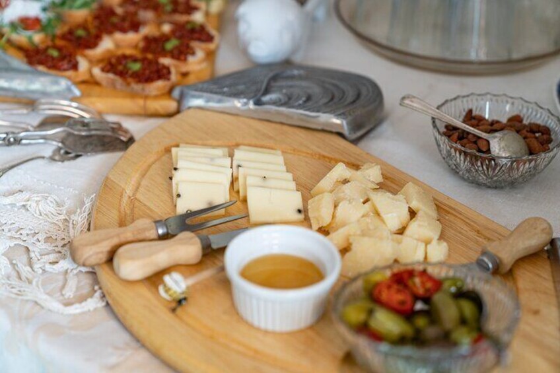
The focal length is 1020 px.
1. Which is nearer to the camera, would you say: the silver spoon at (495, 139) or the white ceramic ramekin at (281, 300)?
I'd say the white ceramic ramekin.
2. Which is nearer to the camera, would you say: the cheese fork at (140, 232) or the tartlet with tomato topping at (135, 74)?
I'd say the cheese fork.
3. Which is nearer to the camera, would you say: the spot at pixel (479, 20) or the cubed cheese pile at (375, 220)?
I'd say the cubed cheese pile at (375, 220).
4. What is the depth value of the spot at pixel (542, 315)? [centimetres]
I'd say 70.1 cm.
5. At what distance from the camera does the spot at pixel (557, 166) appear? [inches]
Its depth is about 35.3 in.
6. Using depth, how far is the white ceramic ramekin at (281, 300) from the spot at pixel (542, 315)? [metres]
0.183 m
